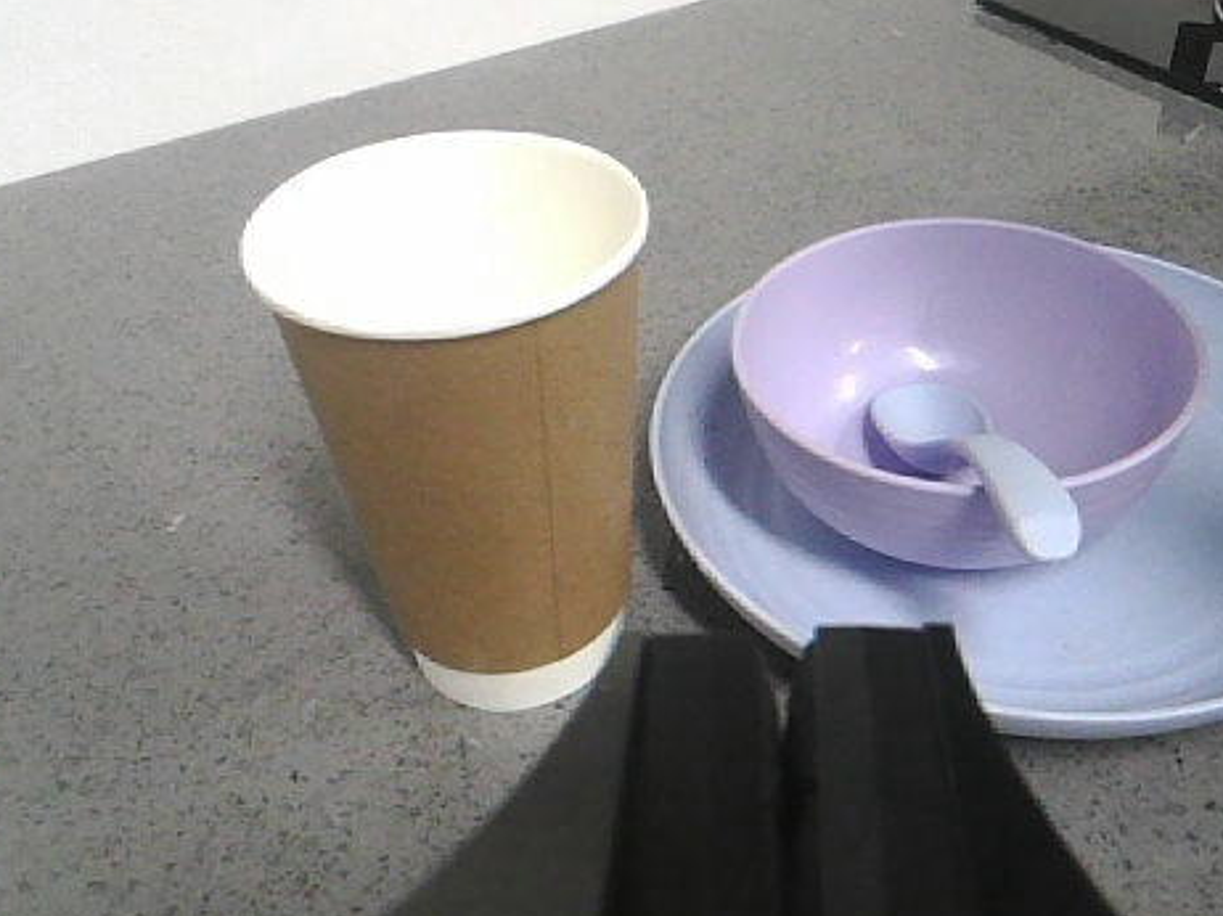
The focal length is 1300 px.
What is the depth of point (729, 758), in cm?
9.8
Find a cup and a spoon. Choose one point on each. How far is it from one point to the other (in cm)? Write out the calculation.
Cup: at (446, 274), depth ≈ 33.3 cm
Spoon: at (1039, 504), depth ≈ 30.2 cm
Gap across the image ≈ 15.6 cm
Depth gap = 33.3 - 30.2 = 3.1 cm
Total distance = √(gap across the image² + depth gap²) = √(15.6² + 3.1²) = 15.9 cm
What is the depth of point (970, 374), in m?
0.436
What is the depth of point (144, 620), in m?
0.376
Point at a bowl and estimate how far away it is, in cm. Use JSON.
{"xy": [1081, 358], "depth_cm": 41.8}
